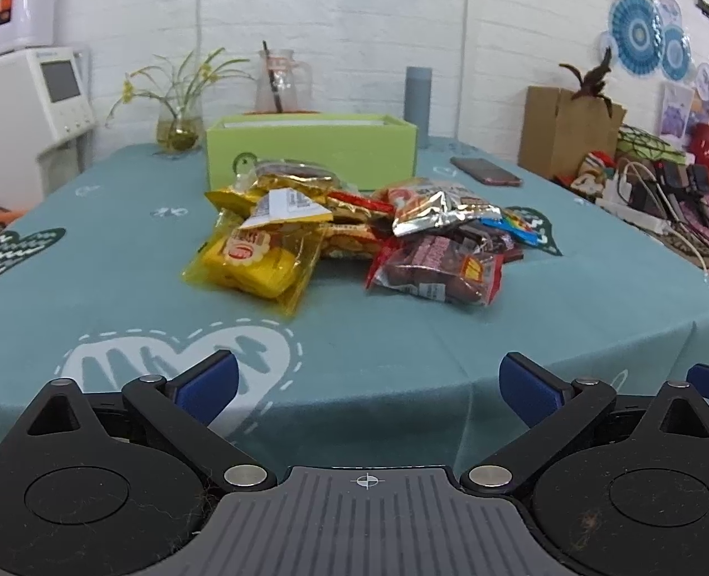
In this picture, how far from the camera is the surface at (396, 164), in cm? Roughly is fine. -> 54 cm
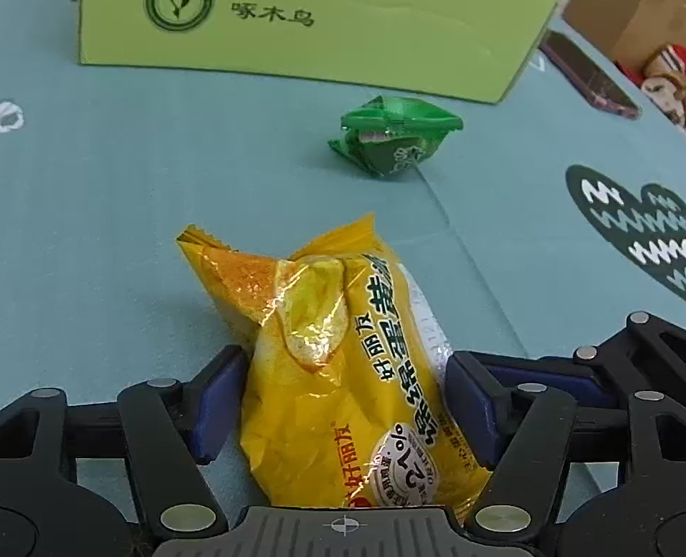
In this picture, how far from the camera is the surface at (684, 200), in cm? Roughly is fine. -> 37 cm
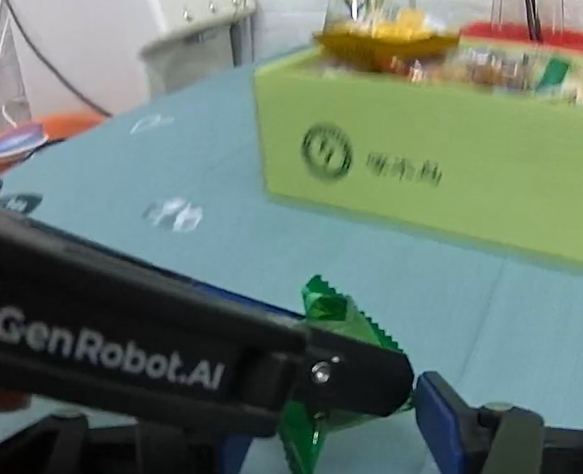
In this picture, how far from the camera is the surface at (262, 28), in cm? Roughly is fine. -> 89 cm
